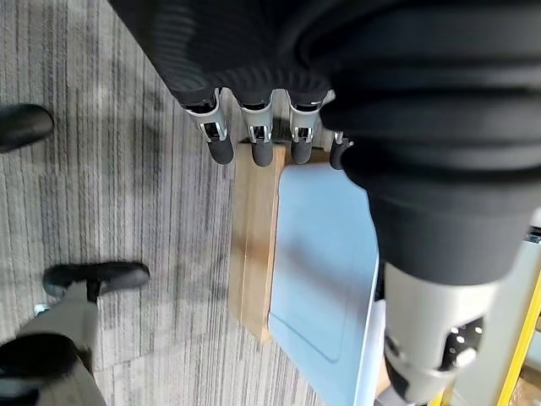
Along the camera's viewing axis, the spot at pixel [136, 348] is 609 millimeters out.
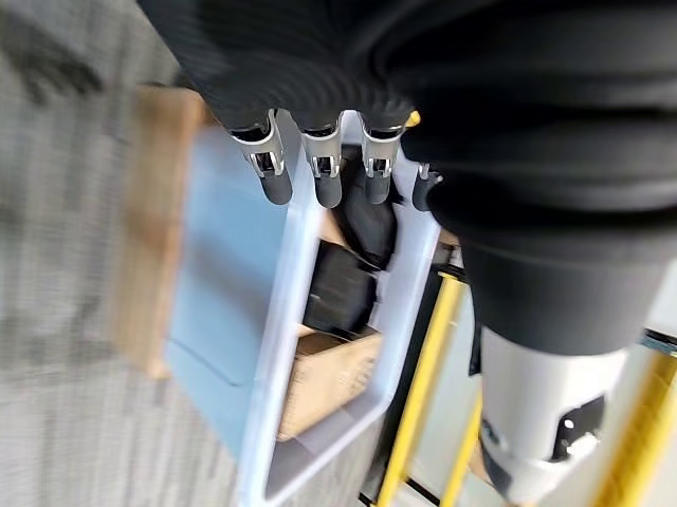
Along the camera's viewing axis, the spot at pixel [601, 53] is 40 millimeters out.
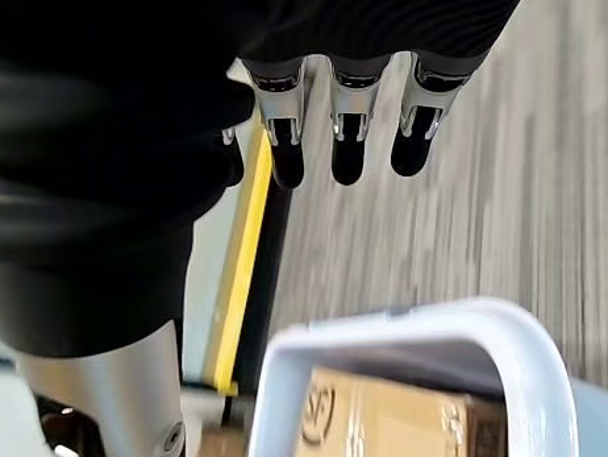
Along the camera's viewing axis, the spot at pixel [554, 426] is 169 millimeters out.
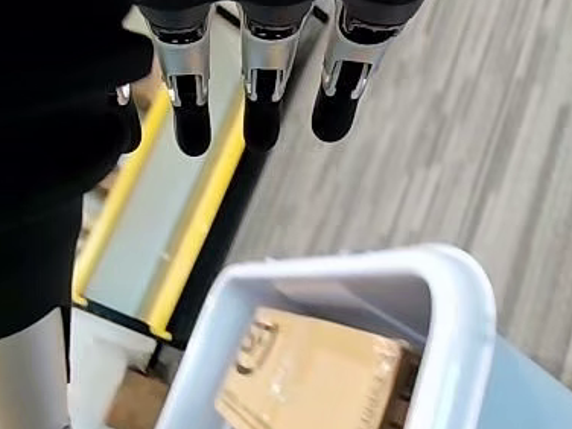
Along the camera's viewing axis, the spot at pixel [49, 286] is 71 millimeters out.
